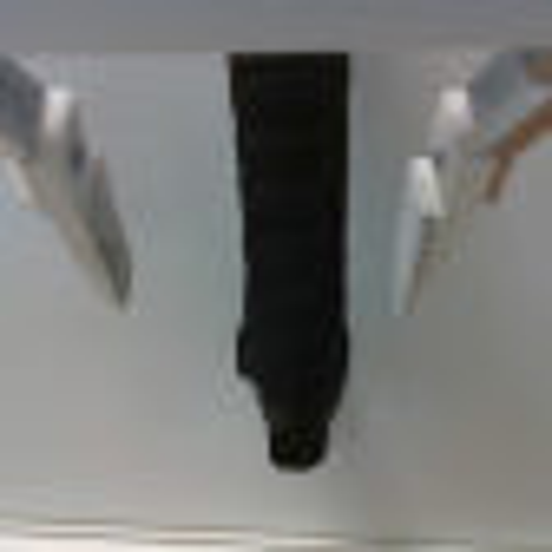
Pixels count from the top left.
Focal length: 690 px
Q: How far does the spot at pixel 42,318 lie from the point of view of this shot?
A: About 28.0 centimeters
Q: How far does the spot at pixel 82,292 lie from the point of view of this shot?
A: About 27.3 centimeters
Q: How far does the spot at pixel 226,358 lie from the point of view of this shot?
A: About 28.4 centimeters
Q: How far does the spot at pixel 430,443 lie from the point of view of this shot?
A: About 29.8 centimeters
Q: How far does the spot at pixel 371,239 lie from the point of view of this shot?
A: About 25.4 centimeters
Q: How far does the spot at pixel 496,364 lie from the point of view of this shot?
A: About 27.4 centimeters
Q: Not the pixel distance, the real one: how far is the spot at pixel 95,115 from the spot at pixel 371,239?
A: About 10.6 centimeters
